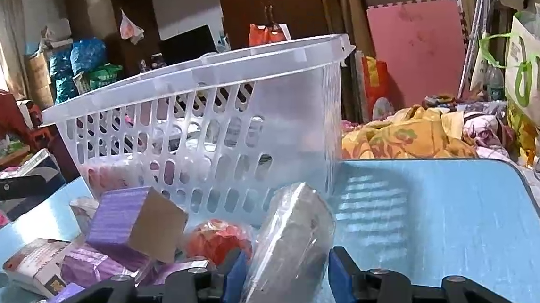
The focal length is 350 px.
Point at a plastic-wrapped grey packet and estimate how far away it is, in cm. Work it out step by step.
Position in the image: (295, 239)
Opposite edges: (255, 247), (323, 270)
Size in pixels = √((323 − 255)² + (270 − 247)²) = 72 px
Real size ≈ 2.7 cm
Depth = focal length × real size ÷ size in pixels = 350 × 2.7 ÷ 72 = 13.1 cm
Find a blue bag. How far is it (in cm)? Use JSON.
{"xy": [88, 52], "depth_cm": 275.8}
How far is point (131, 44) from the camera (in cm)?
296.7
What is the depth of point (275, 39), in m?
2.320
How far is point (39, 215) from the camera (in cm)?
37.1
